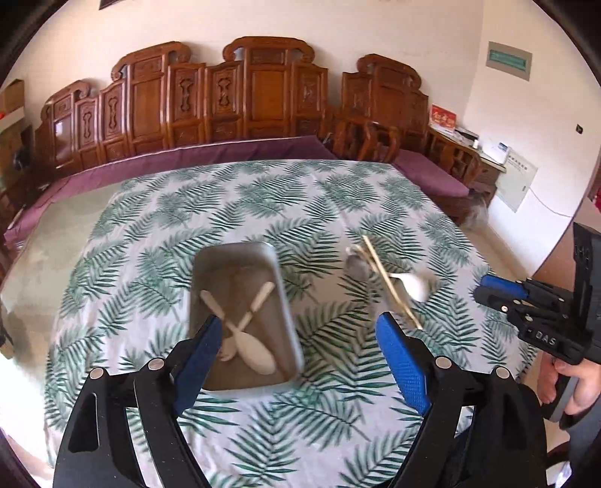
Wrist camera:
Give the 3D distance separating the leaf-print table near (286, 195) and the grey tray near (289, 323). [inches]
14.3 inches
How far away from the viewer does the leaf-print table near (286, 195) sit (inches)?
21.5 inches
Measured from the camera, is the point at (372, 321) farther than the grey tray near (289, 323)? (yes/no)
Yes
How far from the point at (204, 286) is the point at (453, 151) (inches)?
62.2 inches
